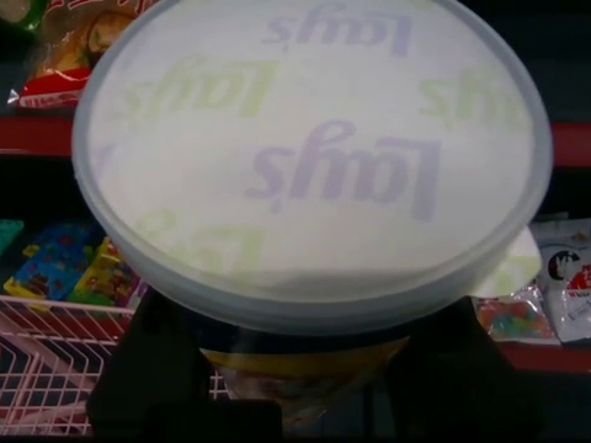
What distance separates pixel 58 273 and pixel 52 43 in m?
0.46

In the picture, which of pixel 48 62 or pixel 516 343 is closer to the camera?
pixel 48 62

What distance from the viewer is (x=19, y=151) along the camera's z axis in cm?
40.7

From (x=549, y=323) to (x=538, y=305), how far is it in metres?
0.03

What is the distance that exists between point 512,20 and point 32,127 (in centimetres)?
62.6

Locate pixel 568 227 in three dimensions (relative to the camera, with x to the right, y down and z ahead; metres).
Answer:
(0.505, 0.011, 0.794)

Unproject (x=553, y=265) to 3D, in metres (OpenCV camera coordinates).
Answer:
(0.451, 0.077, 0.746)

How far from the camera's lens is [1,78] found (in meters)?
0.47

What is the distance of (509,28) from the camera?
55.7cm

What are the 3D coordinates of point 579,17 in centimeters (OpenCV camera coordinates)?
(38.4, -27.7, 58.5)

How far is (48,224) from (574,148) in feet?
2.95

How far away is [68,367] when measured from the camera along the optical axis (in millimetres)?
599

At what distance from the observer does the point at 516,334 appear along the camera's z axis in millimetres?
684

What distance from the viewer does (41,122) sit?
0.40m

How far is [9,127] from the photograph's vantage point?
1.322 ft

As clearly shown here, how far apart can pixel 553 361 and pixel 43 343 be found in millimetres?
806

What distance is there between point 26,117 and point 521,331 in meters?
0.77

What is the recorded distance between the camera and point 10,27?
53.2cm

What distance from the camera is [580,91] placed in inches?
16.78
